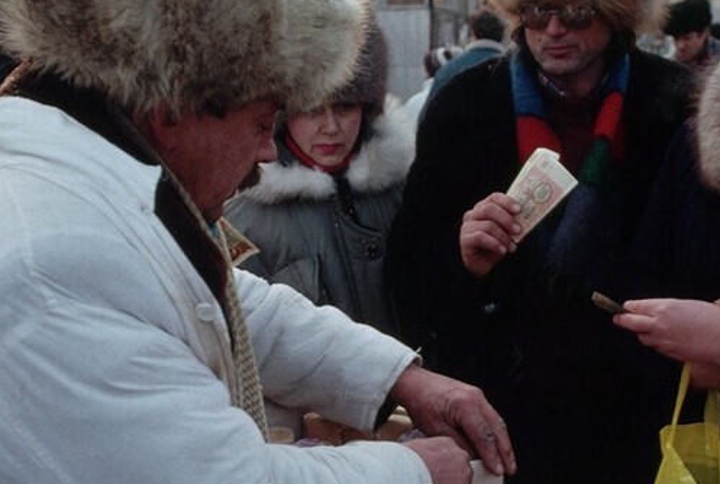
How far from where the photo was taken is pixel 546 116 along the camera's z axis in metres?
2.67

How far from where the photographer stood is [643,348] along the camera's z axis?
1.90 metres

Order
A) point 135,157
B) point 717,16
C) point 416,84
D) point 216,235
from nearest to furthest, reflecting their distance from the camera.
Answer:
point 135,157, point 216,235, point 416,84, point 717,16

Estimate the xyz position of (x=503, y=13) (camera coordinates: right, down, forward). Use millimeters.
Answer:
(405, -638, 2758)

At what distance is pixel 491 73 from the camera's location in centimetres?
281

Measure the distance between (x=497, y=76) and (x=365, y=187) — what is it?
1.71ft

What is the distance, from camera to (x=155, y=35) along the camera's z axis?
1147 mm

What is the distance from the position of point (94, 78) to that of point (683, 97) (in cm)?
188

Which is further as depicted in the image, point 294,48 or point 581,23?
point 581,23

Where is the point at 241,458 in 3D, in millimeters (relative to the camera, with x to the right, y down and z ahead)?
(-126, 231, 1017)

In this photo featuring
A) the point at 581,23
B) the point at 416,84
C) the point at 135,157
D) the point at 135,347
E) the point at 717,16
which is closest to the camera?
the point at 135,347

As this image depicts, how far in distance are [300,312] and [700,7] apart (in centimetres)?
646

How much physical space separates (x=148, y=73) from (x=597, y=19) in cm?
177

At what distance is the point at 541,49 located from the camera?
105 inches

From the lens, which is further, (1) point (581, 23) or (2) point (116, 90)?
(1) point (581, 23)

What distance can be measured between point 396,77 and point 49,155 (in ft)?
45.4

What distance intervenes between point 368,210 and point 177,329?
1.93 metres

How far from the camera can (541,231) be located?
2556 mm

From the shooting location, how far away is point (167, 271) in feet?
3.57

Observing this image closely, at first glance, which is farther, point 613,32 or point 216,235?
point 613,32

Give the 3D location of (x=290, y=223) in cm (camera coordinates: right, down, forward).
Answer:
(-21, -5, 288)

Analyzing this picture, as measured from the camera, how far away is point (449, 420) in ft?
5.04

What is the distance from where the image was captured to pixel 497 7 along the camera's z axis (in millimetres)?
2770
